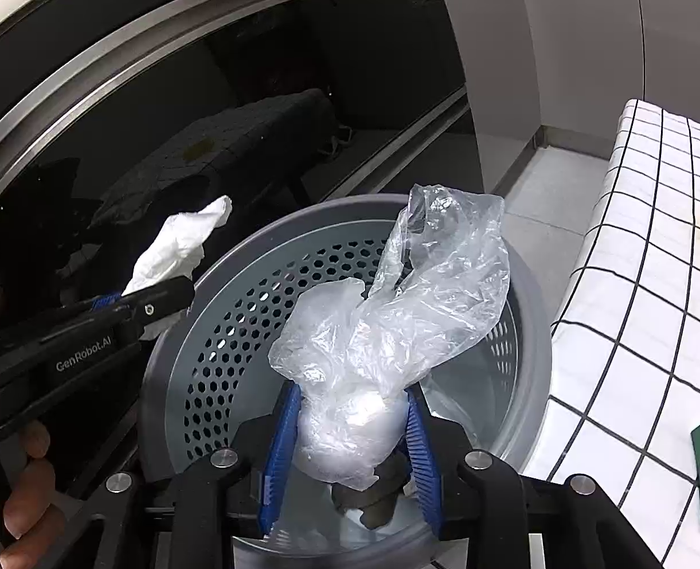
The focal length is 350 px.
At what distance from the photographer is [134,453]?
0.306 metres

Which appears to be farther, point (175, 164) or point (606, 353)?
point (175, 164)

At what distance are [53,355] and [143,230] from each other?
0.236 meters

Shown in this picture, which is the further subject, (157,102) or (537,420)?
(157,102)

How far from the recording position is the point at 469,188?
0.703 meters

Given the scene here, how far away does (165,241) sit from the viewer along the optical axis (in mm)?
168

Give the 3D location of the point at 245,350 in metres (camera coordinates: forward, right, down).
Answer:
(0.310, -0.096, 0.060)

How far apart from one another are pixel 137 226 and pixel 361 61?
33.3 cm

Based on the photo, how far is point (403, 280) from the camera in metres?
0.142

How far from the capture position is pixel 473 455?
0.072 m

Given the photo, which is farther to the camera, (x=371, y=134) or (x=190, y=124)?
(x=371, y=134)

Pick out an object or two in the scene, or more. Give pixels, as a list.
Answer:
- clear plastic bag (395, 322)

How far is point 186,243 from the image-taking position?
173 millimetres

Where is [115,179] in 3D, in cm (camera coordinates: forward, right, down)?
(24.6, -20.2, -9.5)

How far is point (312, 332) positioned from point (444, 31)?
1.990 feet

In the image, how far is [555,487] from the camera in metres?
0.064

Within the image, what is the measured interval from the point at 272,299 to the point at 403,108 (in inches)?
13.87

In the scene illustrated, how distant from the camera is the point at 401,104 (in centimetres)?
47.0
